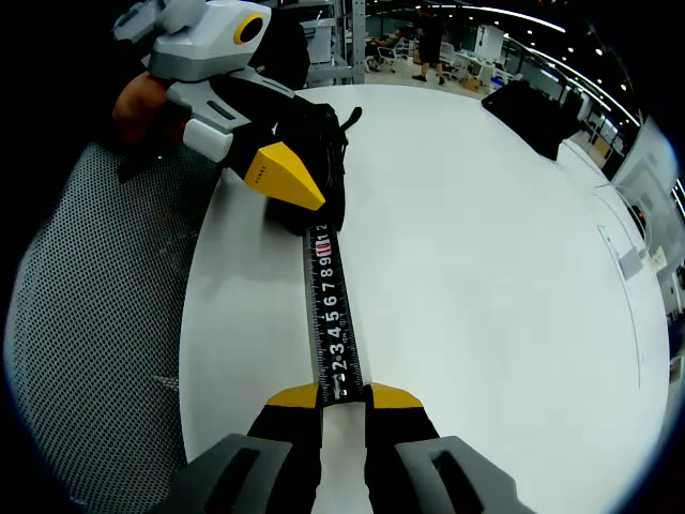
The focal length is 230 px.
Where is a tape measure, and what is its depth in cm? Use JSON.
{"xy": [332, 331], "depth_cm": 12.1}
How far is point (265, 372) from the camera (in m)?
0.131
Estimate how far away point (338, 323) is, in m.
0.123
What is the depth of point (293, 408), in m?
0.076
